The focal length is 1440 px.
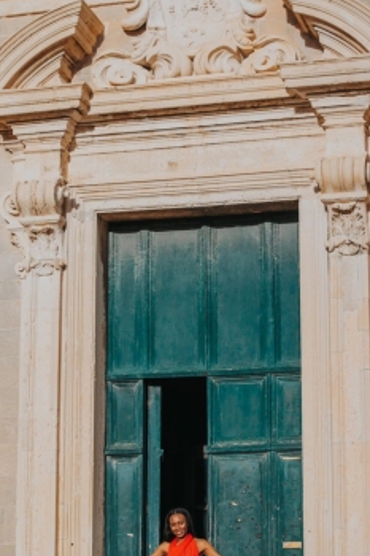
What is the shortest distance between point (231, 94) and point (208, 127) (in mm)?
368

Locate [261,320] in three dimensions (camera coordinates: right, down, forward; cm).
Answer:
(66, 37, 1257)

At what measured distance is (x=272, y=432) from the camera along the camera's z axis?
487 inches

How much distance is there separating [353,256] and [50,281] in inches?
107

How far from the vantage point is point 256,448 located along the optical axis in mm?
12362

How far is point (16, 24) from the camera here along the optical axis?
13.6 metres

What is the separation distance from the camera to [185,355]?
12.7 metres

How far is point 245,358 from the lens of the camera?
1255 cm

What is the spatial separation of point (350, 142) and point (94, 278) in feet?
8.39

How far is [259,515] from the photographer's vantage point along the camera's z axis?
1229 cm

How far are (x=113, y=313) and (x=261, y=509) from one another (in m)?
2.21

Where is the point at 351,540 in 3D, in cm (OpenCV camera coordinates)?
(134, 211, 1155)

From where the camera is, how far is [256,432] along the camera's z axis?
12427mm

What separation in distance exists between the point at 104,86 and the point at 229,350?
269 centimetres

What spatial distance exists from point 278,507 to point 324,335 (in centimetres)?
153

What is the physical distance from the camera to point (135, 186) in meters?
12.8

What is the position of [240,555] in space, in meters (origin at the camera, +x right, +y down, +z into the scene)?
(0.47, 2.37, 12.28)

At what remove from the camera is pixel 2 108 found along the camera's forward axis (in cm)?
1299
